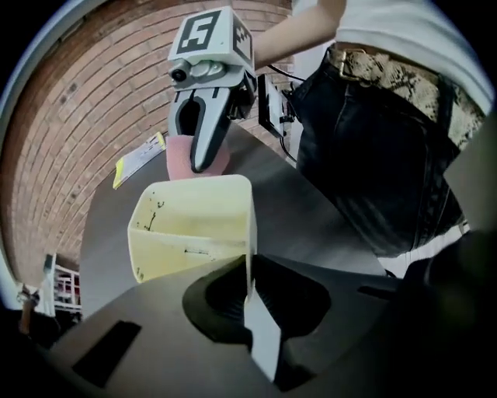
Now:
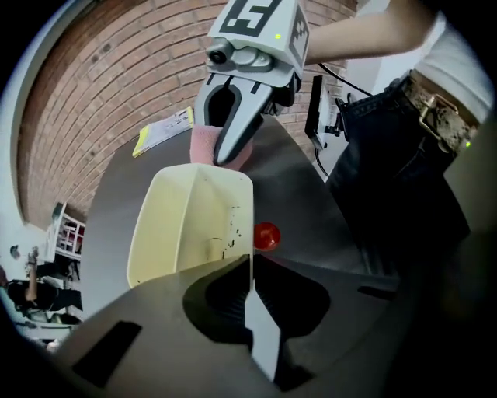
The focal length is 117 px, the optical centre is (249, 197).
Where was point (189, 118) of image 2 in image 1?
[160, 142]
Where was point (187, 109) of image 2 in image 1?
[157, 135]
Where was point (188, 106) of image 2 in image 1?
[157, 131]
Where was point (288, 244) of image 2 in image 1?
[271, 223]
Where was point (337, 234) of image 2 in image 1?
[313, 203]
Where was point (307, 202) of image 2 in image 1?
[279, 184]
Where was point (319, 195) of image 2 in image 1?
[288, 176]
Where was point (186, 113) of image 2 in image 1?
[156, 138]
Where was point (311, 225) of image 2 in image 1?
[287, 202]
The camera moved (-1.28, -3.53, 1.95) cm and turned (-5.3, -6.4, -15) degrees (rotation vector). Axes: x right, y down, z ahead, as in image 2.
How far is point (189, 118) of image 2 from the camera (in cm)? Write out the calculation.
In image 1: (160, 142)
Lens distortion: too large to triangulate
Depth by eye ≈ 36.5 cm
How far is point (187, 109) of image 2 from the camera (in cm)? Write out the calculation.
In image 1: (157, 135)
Lens distortion: too large to triangulate
Depth by eye ≈ 40.6 cm
